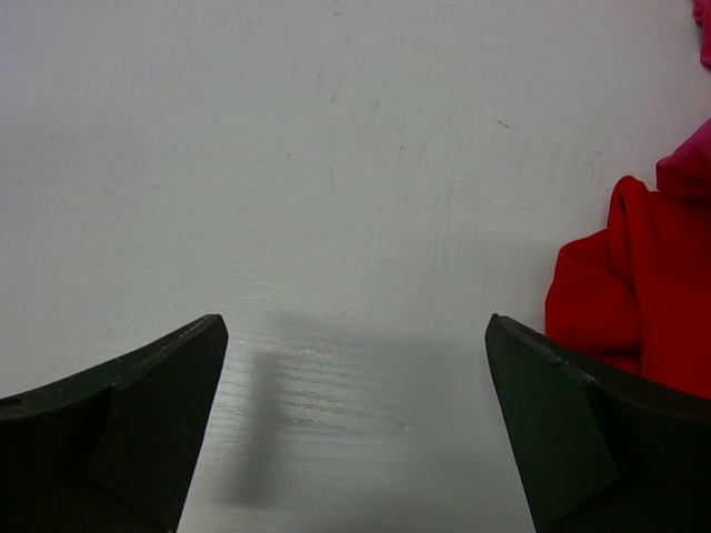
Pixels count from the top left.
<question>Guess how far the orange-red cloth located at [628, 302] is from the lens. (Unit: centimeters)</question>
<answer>15.9</answer>
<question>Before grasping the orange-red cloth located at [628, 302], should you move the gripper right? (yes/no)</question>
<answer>yes</answer>
